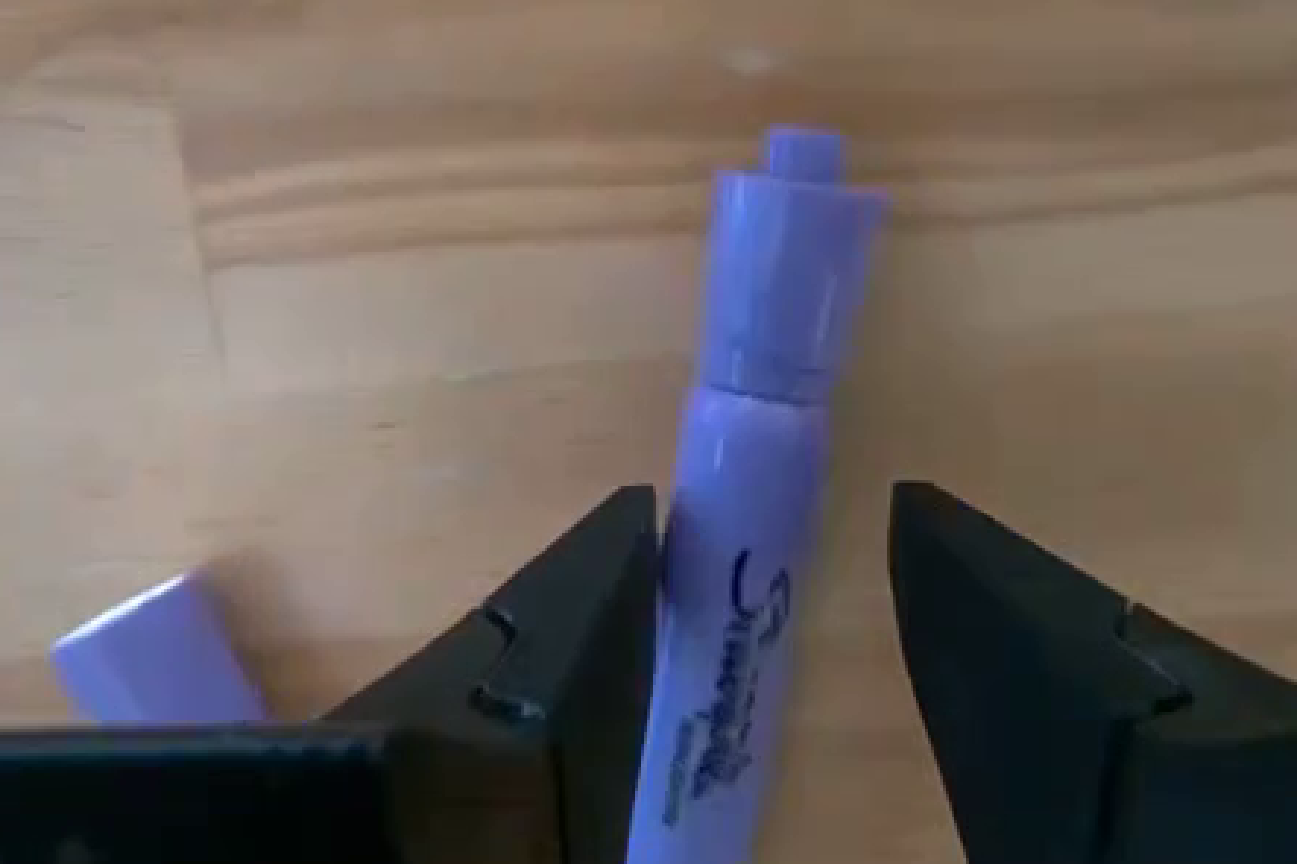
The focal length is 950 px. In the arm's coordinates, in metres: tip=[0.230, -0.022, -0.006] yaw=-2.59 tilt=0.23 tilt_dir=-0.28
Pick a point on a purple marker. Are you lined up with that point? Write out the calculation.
Purple marker: at (789, 235)
Spot straight below the gripper: (787, 521)
Offset right in the picture ≈ -0.001 m
Offset up in the picture ≈ 0.032 m
Picture right, in the arm's axes = (cos(yaw), sin(yaw)) = (cos(-2.59), sin(-2.59)) = (-0.852, -0.524)
Picture up, in the arm's axes = (-sin(yaw), cos(yaw)) = (0.524, -0.852)
Move = offset right × picture right + offset up × picture up = -0.001 × (-0.852, -0.524) + 0.032 × (0.524, -0.852) = (0.018, -0.027) m
Goal = tip + move = (0.230, -0.022) + (0.018, -0.027) = (0.248, -0.049) m
Distance to move = √(0.018² + (-0.027)²) = 0.032 m
Lined up (within 0.02 m)? 0.032 ≥ 0.02, so no
